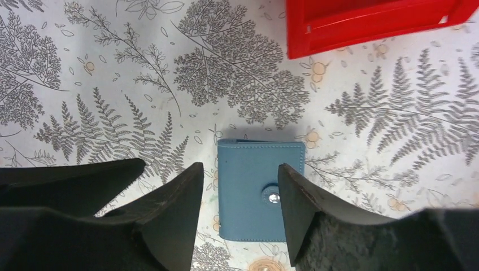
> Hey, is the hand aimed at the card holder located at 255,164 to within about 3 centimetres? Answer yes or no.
No
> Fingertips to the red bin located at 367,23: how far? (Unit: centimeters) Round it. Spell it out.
Thirteen centimetres
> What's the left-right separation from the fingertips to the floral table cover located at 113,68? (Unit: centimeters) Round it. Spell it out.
Eleven centimetres left
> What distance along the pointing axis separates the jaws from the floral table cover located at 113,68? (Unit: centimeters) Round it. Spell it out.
Eleven centimetres
